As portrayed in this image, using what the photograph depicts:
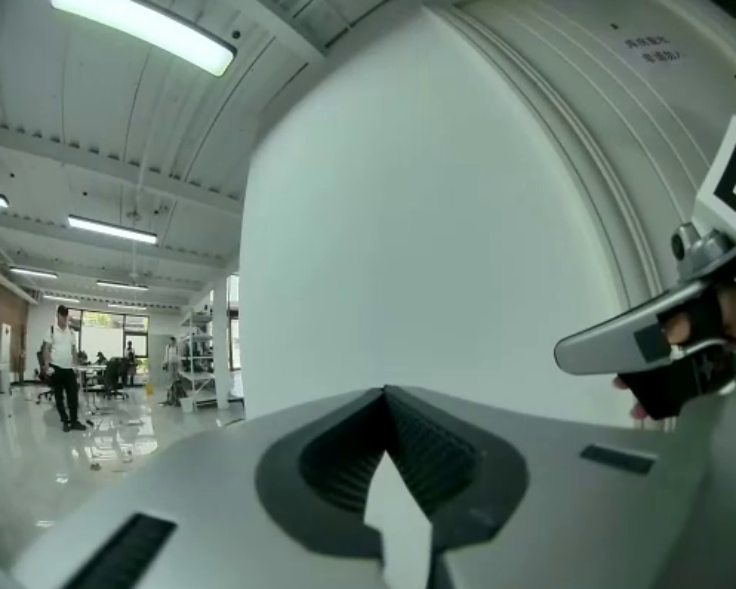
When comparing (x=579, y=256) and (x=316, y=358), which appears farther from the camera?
(x=316, y=358)

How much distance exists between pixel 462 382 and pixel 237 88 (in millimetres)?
2329

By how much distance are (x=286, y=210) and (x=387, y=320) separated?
0.74 meters

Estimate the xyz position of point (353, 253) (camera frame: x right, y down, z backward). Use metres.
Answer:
(-0.047, -0.126, -0.685)

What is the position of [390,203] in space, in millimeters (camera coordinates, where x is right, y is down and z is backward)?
(63, -265, -614)

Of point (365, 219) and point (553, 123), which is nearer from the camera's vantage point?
point (553, 123)

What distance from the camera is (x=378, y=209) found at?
2.100 ft

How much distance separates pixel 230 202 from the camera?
8.364 feet

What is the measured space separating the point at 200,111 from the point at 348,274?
2126 millimetres

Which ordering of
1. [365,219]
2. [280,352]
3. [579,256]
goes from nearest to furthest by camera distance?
1. [579,256]
2. [365,219]
3. [280,352]

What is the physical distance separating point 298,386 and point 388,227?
665mm

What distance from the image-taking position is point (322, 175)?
835mm

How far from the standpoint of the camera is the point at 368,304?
2.084 feet

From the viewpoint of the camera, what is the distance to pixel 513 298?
1.319ft

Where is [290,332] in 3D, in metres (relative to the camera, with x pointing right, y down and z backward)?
(-0.302, 0.150, -0.859)

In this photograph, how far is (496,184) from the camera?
42.9 centimetres

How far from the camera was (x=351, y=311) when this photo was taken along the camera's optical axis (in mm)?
671

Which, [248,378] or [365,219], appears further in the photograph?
[248,378]

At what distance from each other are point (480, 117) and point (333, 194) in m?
0.55

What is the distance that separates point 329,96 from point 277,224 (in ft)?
2.39

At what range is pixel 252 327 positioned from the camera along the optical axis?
42.35 inches

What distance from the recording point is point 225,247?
3.81 metres

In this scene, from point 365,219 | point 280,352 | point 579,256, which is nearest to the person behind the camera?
point 579,256
